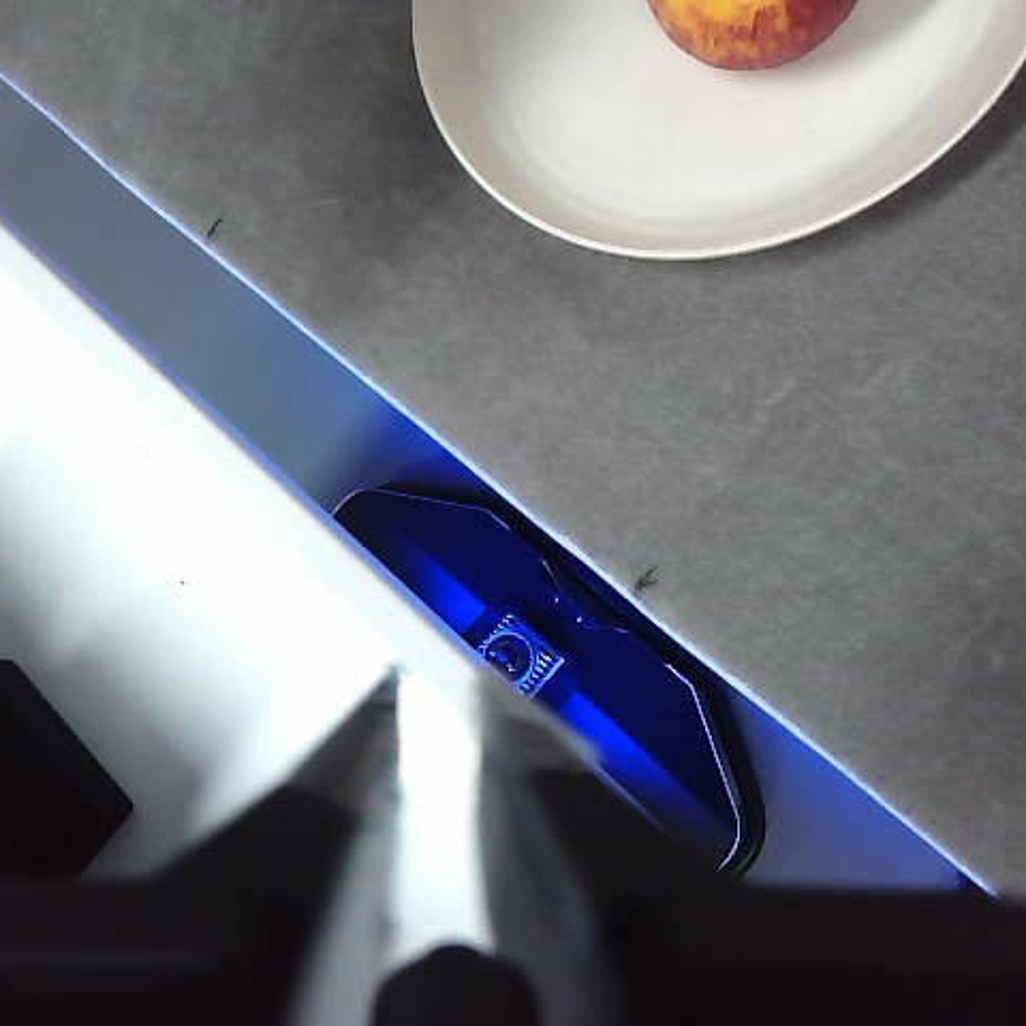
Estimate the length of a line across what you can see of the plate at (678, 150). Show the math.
Actual span ≈ 16.5 cm
Opposite edges: (439, 130), (971, 130)
Apparent span = 971 - 439 = 532 px
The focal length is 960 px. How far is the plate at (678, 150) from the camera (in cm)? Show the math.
Depth = focal length × actual span / apparent span = 960 × 16.5 / 532 = 29.8 cm
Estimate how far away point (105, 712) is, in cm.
37.6
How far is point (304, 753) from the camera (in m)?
0.344
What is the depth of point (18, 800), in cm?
37.4
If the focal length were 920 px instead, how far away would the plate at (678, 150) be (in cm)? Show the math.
Depth = focal length × actual span / apparent span = 920 × 16.5 / 532 = 28.5 cm
